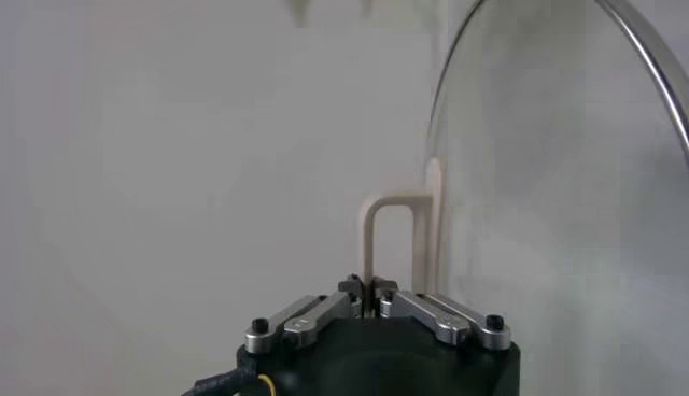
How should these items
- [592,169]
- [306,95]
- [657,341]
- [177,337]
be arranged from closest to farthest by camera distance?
1. [657,341]
2. [592,169]
3. [306,95]
4. [177,337]

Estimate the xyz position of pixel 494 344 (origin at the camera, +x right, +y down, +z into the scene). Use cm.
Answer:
(6.2, 6.1, 14.9)

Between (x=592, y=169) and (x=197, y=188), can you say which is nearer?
(x=592, y=169)

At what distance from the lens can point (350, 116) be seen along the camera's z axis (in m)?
0.460

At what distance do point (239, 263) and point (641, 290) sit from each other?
0.439m

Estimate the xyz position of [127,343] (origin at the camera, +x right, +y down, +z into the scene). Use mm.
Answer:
(-333, 215, 529)

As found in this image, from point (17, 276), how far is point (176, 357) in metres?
0.267

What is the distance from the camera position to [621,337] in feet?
0.673

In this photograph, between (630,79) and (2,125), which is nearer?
(630,79)

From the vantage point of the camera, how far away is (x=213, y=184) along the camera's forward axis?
0.486m

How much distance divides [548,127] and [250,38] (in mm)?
375

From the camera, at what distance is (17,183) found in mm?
510

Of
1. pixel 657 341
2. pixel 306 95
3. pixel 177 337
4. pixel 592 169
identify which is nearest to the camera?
pixel 657 341

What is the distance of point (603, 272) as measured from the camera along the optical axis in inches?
8.51

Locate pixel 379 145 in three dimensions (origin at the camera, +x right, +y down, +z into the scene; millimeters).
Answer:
(41, -72, 460)

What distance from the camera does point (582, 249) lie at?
0.768 ft

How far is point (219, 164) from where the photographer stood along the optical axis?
482mm

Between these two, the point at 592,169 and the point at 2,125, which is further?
the point at 2,125

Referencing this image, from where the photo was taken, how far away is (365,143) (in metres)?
0.462

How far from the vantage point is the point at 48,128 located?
49.8 centimetres

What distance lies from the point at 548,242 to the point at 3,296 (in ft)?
2.403

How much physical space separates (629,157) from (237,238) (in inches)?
17.22

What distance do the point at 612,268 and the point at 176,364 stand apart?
1.848ft
